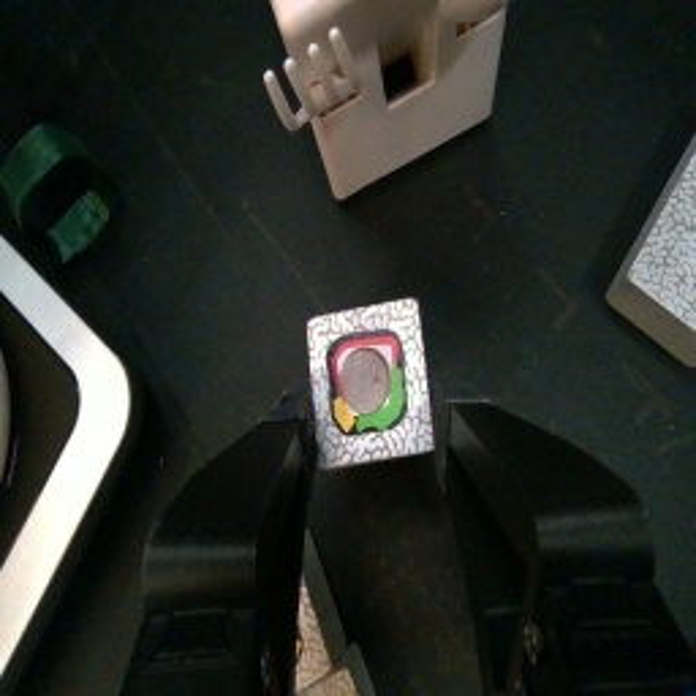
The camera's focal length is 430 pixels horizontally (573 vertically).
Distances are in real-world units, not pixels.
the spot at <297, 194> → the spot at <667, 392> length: 5.7 inches
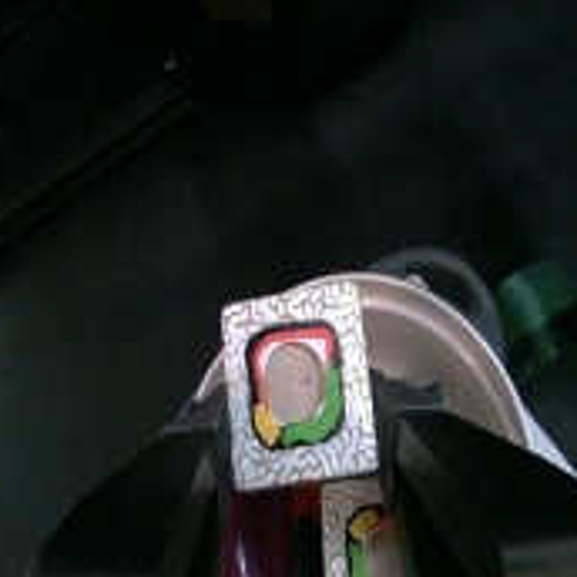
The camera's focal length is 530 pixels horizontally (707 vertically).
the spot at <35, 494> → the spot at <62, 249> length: 5.6 inches
